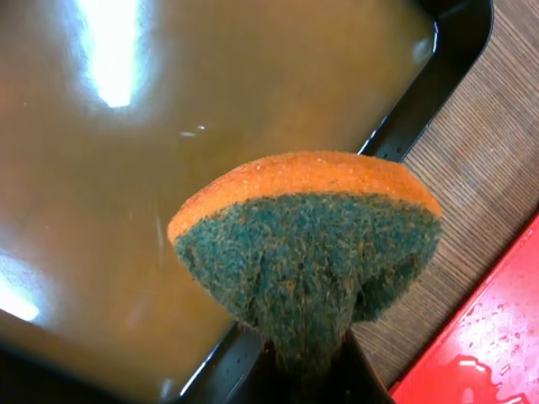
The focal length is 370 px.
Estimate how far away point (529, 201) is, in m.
0.236
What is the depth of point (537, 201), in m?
0.238
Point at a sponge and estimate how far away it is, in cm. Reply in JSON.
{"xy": [307, 242], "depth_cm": 6.6}
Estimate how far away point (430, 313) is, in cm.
22.9
